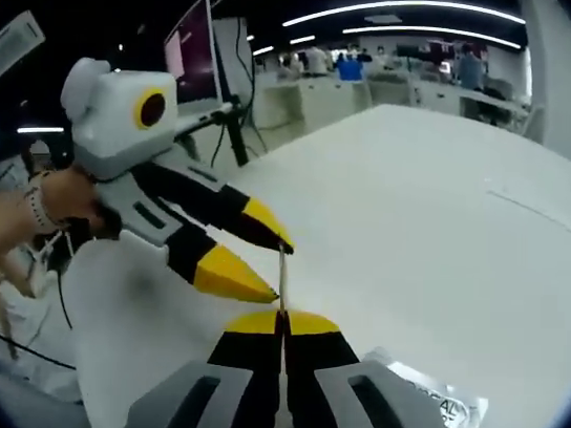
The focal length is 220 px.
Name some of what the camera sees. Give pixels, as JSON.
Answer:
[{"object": "thin strip", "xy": [282, 279]}, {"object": "silver packet", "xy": [444, 406]}]

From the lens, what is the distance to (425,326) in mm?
136

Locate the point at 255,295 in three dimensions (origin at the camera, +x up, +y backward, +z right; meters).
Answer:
(-0.046, -0.119, -0.017)

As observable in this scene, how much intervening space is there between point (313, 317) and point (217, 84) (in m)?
0.394

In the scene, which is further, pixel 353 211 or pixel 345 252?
pixel 353 211

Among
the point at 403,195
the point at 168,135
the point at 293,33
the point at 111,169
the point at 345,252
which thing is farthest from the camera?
the point at 293,33

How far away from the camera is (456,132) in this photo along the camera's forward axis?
1.531ft

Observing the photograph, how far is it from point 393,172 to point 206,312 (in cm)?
33.6

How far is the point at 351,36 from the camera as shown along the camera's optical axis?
3.576m

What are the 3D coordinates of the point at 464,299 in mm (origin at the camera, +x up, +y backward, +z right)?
(-77, -141, 161)

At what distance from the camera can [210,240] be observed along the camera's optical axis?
124mm

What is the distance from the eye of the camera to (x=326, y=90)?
88.96 inches

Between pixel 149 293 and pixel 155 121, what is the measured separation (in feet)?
0.642

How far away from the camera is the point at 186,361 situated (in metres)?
0.146

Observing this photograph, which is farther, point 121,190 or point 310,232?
point 310,232

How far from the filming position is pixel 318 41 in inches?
152.01

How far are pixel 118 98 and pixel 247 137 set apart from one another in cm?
335.4

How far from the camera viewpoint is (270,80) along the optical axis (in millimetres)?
2988
